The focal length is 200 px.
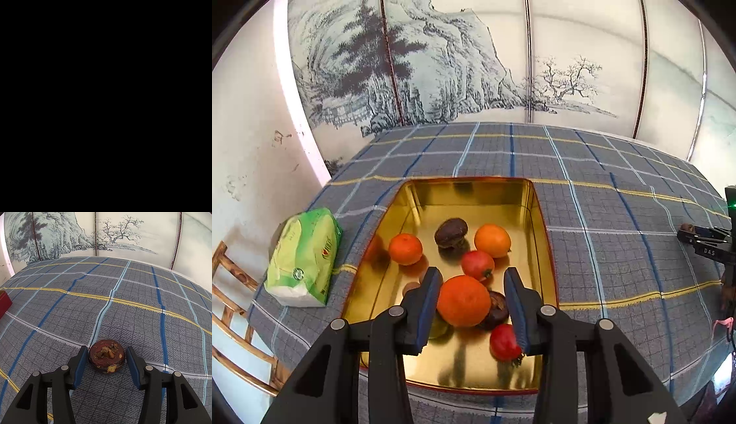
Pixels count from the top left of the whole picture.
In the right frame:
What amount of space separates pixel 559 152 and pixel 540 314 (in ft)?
1.410

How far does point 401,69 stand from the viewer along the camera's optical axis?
1.772 ft

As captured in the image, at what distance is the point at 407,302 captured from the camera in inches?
3.18

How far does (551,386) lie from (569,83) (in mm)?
832

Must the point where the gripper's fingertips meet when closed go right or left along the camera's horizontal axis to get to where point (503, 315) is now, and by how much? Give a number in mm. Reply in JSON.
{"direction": "right", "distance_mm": 27}

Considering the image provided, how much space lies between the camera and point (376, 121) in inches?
26.87

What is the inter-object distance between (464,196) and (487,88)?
0.564 metres

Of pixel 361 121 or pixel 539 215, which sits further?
pixel 361 121

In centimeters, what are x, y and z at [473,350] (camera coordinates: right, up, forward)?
(0.1, -11.7, 15.6)

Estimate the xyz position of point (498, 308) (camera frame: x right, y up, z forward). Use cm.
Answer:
(2.2, -7.5, 16.2)

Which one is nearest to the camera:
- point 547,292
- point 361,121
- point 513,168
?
point 547,292

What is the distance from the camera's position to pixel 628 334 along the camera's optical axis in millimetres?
138

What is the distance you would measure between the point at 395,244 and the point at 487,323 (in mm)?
125

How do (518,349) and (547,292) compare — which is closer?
(518,349)

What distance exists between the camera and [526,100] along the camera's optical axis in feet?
2.096

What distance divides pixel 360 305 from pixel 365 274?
33 mm

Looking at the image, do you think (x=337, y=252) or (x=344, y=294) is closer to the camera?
(x=344, y=294)

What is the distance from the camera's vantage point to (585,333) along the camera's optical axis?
0.063 m

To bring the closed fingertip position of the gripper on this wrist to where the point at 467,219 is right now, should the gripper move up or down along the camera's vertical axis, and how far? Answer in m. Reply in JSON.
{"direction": "up", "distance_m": 0.038}

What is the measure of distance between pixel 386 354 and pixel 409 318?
2.2cm

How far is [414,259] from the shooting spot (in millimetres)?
212

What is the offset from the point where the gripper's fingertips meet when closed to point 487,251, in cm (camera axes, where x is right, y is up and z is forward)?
(1.5, 0.4, 7.6)

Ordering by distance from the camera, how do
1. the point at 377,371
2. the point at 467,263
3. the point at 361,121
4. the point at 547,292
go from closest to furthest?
the point at 377,371
the point at 547,292
the point at 467,263
the point at 361,121

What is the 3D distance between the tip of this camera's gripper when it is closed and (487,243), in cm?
7.8

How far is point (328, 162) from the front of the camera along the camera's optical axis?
2.628 feet

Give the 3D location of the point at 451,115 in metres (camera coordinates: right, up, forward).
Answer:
(-0.081, 0.408, 0.689)

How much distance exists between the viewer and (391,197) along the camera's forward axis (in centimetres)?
30.5
